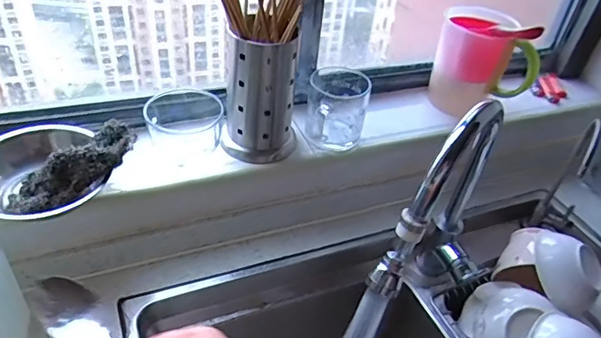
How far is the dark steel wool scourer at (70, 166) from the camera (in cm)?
59.3
